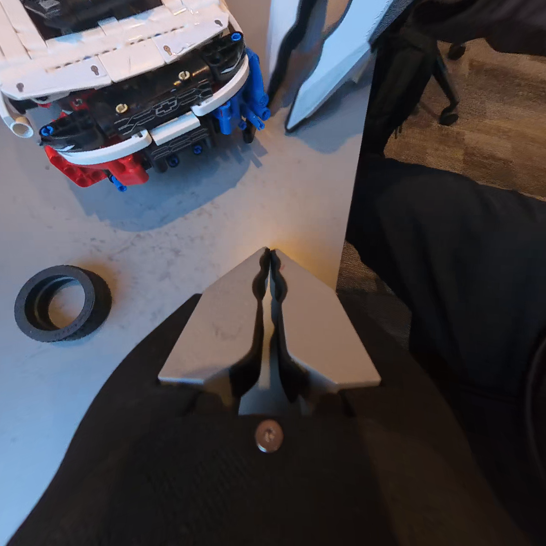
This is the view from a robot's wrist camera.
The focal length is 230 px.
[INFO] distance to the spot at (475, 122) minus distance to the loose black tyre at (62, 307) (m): 0.919
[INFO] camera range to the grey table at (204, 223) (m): 0.158
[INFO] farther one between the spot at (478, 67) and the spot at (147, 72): spot at (478, 67)
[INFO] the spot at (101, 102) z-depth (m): 0.106
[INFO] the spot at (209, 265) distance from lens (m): 0.152
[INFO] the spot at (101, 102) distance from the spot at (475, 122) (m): 1.497
